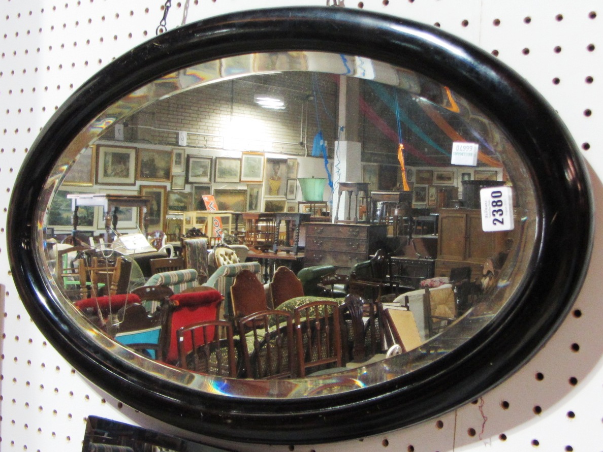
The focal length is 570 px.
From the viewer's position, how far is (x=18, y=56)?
47.4 inches

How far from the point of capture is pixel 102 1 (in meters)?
1.05

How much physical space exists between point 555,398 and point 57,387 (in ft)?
2.98

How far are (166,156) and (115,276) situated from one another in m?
0.23

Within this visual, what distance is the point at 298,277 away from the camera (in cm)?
80

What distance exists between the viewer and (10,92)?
1.21 m

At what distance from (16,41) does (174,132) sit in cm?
54

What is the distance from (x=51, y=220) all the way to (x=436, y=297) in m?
0.72

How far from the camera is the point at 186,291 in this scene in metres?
0.90

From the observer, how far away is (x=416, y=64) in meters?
0.67

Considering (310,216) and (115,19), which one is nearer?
(310,216)

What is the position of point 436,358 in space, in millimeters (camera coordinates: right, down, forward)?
(158, 155, 671)

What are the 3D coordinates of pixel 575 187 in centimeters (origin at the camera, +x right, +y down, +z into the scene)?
(28, -4, 59)

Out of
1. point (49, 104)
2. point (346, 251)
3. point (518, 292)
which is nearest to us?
point (518, 292)

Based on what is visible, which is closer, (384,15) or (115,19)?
(384,15)

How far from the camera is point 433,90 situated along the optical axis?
681 mm

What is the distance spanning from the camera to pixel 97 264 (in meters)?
1.01

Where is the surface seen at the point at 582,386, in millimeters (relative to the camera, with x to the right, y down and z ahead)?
(317, 180, 644)

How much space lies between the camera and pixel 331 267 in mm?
772

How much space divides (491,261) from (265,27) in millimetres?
418

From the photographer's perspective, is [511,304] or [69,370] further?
[69,370]

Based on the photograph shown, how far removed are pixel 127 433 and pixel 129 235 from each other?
326 mm

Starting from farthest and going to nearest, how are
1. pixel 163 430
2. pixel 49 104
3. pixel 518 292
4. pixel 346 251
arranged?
pixel 49 104
pixel 163 430
pixel 346 251
pixel 518 292
